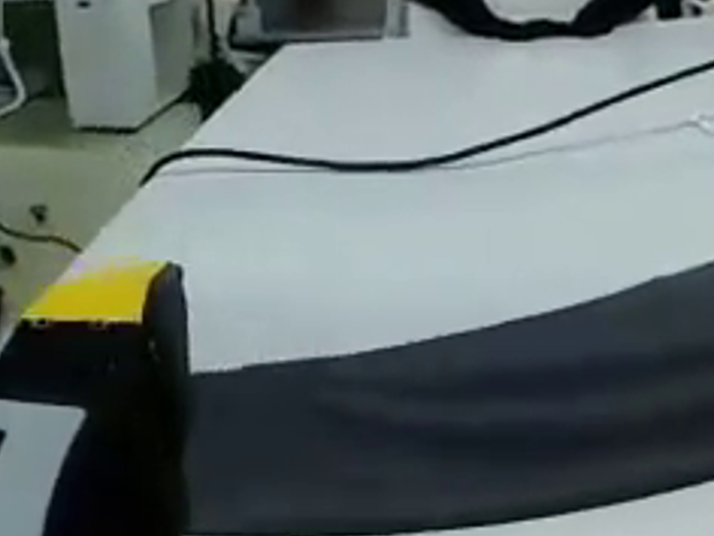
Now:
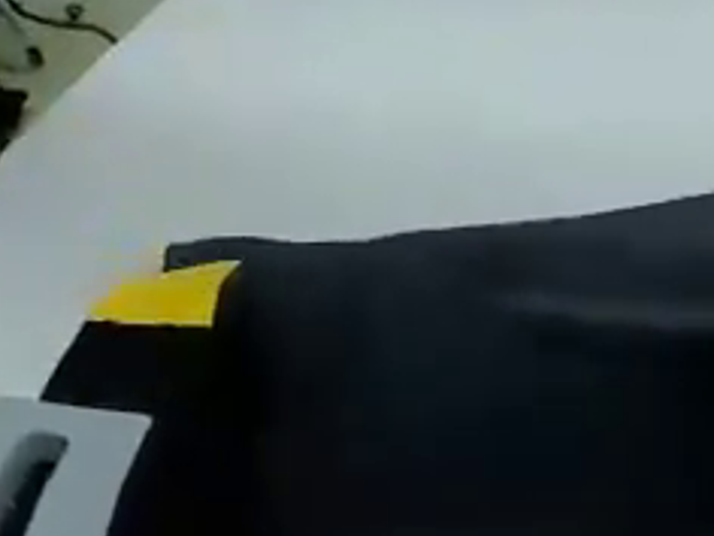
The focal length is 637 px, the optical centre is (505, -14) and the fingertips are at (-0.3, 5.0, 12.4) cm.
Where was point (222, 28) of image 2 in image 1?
[157, 246]
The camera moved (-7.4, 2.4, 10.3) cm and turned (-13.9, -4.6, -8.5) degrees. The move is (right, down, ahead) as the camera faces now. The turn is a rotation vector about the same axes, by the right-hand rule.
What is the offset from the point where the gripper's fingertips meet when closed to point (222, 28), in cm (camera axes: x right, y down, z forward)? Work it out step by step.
In image 1: (157, 246)
Lens distortion: too large to triangulate
Depth ≈ 24.9 cm
Right of the camera ≈ -11.9 cm
Down from the camera ≈ 1.8 cm
Offset = (right, down, depth) - fingertips = (-11.9, 1.8, 24.9) - (-0.3, 5.0, 12.4) = (-11.6, -3.2, 12.5) cm
Is that point where the fingertips would close? no
